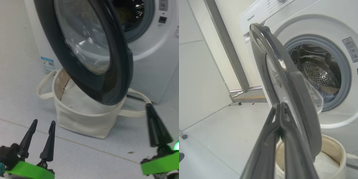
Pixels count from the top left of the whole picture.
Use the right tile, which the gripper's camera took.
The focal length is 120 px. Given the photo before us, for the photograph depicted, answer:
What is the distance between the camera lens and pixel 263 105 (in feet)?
6.191

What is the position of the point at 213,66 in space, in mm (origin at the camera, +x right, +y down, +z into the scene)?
(-964, -405, 2249)

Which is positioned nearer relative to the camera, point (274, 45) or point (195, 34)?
point (274, 45)

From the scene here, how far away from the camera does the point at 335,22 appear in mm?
352

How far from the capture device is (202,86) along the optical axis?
83.05 inches

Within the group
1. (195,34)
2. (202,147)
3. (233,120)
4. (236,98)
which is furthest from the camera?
(236,98)

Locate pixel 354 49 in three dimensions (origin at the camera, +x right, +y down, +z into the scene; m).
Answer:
(0.266, -0.124, 0.353)

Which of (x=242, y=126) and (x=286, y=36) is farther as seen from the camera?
(x=242, y=126)

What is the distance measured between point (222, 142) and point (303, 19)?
1.295 metres

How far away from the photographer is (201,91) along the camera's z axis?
6.862 ft

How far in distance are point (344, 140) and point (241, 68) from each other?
211.4 cm

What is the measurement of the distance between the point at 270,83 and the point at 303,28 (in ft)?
1.003

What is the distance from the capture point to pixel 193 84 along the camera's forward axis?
2011mm

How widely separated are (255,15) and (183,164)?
1.364 metres

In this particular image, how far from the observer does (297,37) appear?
0.469 m

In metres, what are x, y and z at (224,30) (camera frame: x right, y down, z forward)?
(-0.710, -0.952, 2.018)

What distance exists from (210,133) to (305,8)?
168.2 cm

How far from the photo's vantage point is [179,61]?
1.880 metres

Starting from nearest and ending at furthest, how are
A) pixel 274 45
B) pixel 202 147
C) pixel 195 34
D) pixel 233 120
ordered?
pixel 274 45, pixel 202 147, pixel 233 120, pixel 195 34

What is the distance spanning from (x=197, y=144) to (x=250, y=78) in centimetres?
134.3

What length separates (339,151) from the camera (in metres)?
0.477

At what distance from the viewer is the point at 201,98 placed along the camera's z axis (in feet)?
6.859

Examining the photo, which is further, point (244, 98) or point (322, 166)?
point (244, 98)
